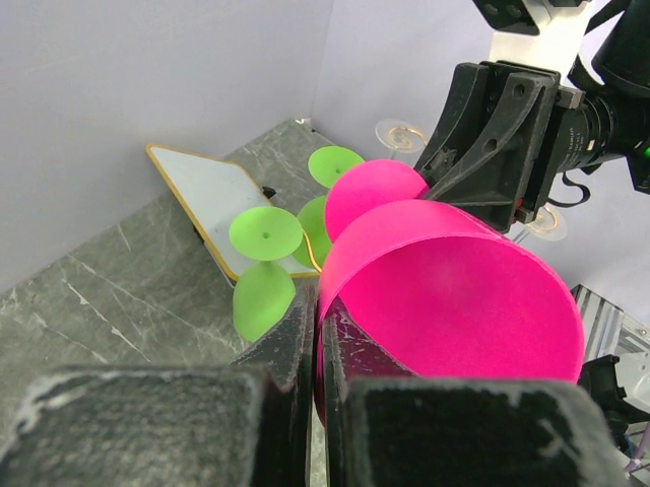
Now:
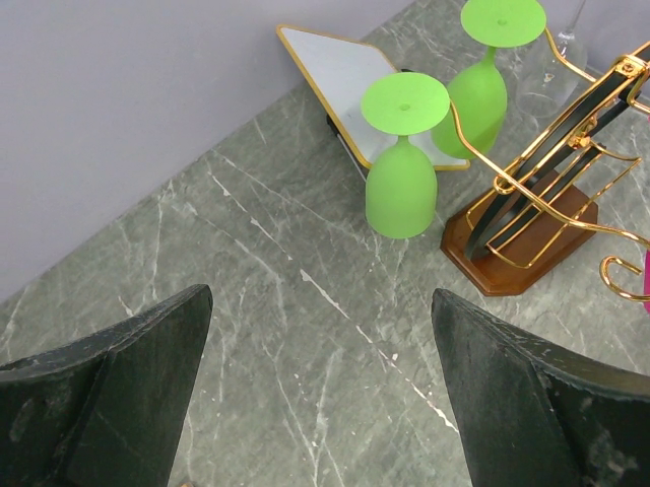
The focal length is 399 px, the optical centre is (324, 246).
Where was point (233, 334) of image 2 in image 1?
hidden
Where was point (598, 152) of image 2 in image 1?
hidden
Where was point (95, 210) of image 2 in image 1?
out of view
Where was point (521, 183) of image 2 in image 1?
moved
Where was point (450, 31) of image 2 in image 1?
[302, 156]
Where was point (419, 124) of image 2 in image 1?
[279, 251]
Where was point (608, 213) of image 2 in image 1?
hidden
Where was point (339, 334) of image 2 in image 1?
hidden
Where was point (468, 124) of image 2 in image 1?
[317, 247]
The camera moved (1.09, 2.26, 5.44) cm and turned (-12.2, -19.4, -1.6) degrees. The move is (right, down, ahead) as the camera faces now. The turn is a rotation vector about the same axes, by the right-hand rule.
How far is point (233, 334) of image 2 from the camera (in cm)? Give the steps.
Same point in image 1: hidden, so can't triangulate
Depth by eye ≈ 53.9 cm
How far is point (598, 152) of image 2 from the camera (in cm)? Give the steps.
Same point in image 1: hidden, so can't triangulate
Depth by eye ≈ 49.7 cm
